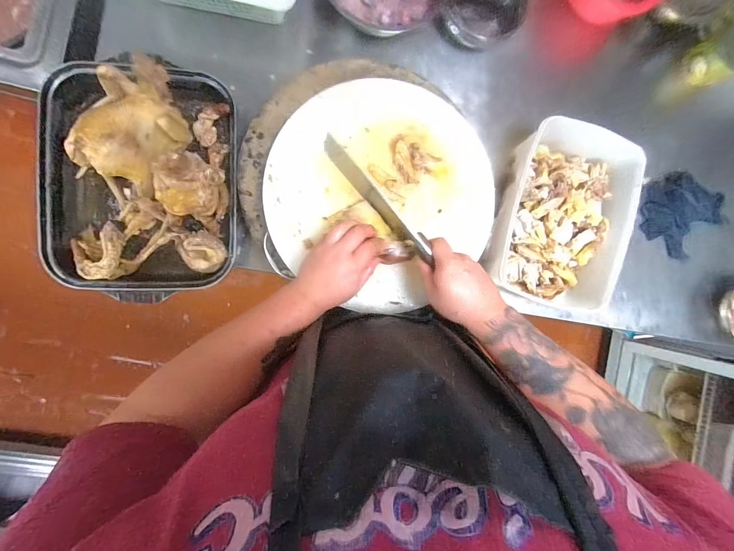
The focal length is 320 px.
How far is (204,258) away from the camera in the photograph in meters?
0.56

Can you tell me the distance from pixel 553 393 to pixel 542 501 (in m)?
0.21

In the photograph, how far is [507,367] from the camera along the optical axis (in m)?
0.39

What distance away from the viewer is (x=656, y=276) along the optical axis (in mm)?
717

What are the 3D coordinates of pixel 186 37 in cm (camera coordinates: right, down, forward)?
(-35.1, -46.5, 62.9)

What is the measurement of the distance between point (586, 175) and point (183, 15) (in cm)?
84.1

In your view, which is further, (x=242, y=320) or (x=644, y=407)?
(x=644, y=407)

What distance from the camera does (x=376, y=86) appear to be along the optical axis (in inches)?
20.02

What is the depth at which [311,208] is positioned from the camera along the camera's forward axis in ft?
1.64

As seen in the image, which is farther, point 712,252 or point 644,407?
point 644,407

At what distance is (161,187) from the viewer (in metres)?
0.51

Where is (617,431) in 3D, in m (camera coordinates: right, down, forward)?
(0.260, 0.162, 0.334)

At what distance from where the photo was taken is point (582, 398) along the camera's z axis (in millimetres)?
354

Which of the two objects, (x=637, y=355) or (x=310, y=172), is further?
(x=637, y=355)

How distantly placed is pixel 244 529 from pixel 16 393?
1746mm

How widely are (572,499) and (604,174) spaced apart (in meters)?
0.66

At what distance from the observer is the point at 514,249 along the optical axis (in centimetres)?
61.6

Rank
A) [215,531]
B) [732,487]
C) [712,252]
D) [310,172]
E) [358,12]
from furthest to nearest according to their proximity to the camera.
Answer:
[732,487] > [712,252] > [358,12] > [310,172] > [215,531]

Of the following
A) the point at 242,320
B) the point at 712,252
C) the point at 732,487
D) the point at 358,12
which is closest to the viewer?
the point at 242,320

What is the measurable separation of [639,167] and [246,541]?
792 mm

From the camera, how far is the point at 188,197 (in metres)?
0.50

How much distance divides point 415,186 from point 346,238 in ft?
0.54

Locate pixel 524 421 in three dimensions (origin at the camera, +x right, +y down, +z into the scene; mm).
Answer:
(114, 106, 234)
